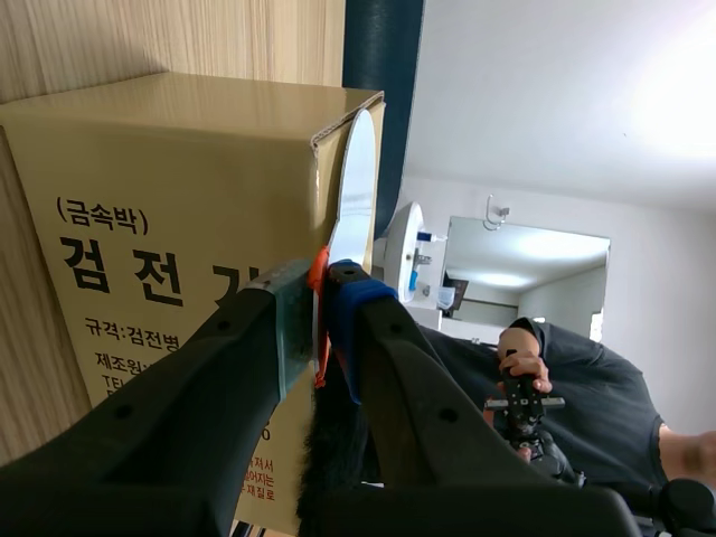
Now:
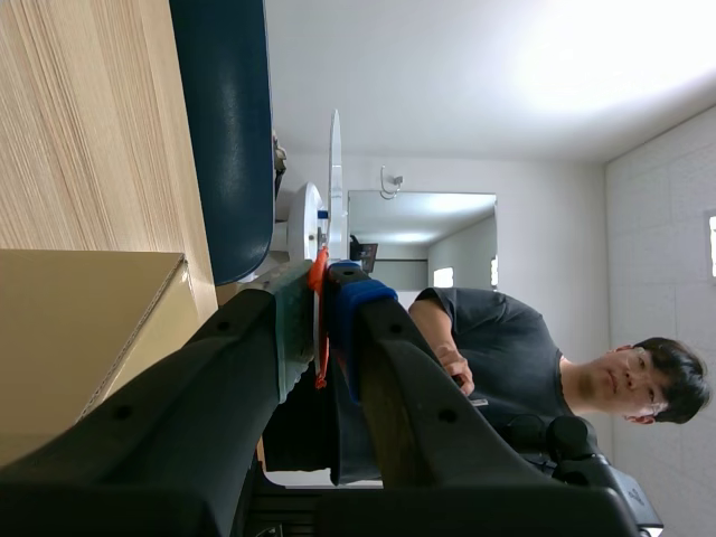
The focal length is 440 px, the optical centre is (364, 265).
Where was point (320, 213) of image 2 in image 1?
[420, 234]
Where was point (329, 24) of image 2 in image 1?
[462, 44]
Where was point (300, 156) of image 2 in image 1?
[410, 178]
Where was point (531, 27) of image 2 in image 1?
[682, 58]
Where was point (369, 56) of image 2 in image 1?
[497, 80]
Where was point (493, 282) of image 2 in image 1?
[594, 338]
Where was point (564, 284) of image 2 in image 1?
[679, 351]
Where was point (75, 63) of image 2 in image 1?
out of view
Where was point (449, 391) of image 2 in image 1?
on the gripper
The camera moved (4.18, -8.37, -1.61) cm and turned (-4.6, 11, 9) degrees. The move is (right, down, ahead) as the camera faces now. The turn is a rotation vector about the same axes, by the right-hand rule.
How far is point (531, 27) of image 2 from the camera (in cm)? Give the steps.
Match in image 1: (682, 58)
Lens distortion: small
Without the rotation = (682, 58) rotated by (4.6, -11, -9) degrees = (543, -1)
Shift in y = -1 − 27 = -28 px
Pixels from centre = -1 − 265 = -266 px
Depth = (focal length × move down − pixels from centre × move ahead) / shift = (440 × (-8.37) − (-266) × (-1.61)) / (-28) = (-3682.8 − 428.26) / (-28) = -4111.06 / (-28) = 146.8 cm
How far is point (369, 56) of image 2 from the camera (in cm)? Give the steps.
Match in image 1: (497, 80)
Lens distortion: small
Without the rotation = (497, 80) rotated by (4.6, -11, -9) degrees = (379, 32)
Shift in y = 32 − 56 = -24 px
Pixels from centre = 32 − 265 = -233 px
Depth = (focal length × move down − pixels from centre × move ahead) / shift = (440 × (-8.37) − (-233) × (-1.61)) / (-24) = (-3682.8 − 375.13) / (-24) = -4057.93 / (-24) = 169.1 cm
